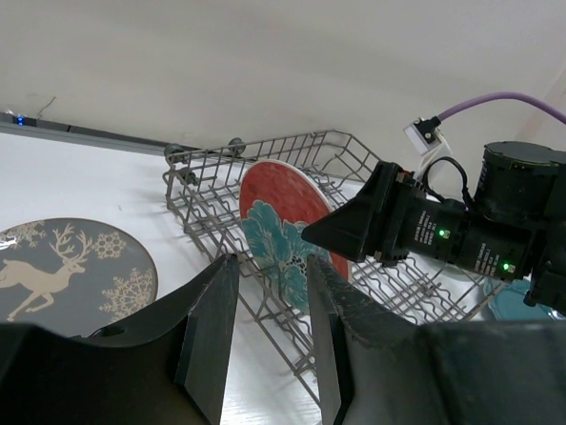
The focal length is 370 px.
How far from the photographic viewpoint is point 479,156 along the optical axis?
3.083 feet

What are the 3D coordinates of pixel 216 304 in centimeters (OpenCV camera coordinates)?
(-1.9, 2.6, 10.4)

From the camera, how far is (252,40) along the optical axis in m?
0.639

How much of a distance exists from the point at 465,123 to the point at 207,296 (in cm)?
91.3

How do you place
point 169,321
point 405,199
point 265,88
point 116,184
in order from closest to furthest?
1. point 169,321
2. point 405,199
3. point 116,184
4. point 265,88

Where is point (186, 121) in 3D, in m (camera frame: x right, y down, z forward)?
(-0.183, -0.172, 0.709)

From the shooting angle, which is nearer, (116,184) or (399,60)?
(116,184)

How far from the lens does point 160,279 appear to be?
1.638 feet

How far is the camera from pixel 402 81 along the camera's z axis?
2.469 feet

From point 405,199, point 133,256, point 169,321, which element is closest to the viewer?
point 169,321

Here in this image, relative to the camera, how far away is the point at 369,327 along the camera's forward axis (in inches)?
2.94

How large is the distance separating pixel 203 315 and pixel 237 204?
581 mm

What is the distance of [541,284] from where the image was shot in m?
0.285

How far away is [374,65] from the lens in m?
0.716

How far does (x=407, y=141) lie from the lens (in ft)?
2.819

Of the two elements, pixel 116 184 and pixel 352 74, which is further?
pixel 352 74

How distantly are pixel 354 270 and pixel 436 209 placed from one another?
12.55 inches

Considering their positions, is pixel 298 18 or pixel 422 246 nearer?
pixel 422 246

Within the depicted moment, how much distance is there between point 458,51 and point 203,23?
49.6 cm

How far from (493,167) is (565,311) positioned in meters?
0.122

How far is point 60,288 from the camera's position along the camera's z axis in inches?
17.19

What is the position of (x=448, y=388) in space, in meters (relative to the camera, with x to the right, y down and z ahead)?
(0.014, 0.015, 0.031)

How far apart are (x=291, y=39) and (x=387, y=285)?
17.95 inches
